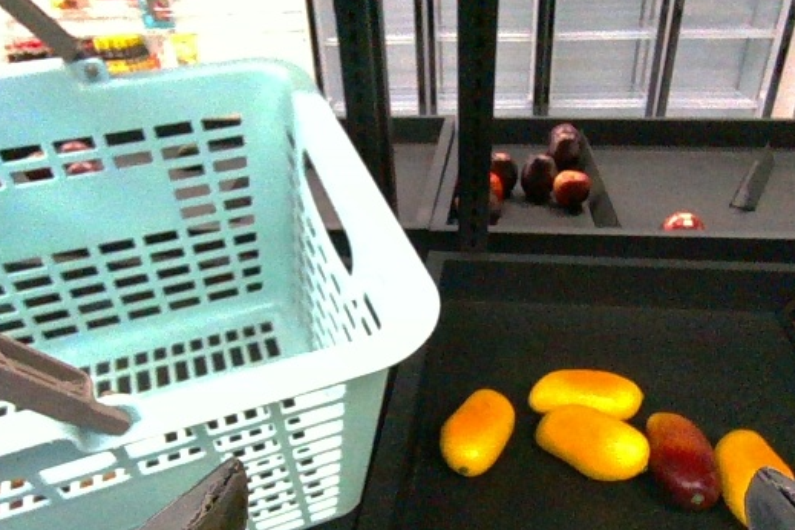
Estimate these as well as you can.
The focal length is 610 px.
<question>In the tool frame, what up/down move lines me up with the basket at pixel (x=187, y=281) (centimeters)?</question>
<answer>11.7 down</answer>
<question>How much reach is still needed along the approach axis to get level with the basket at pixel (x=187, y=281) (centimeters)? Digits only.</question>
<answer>34.9</answer>
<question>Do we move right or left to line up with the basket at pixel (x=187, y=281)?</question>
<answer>left</answer>
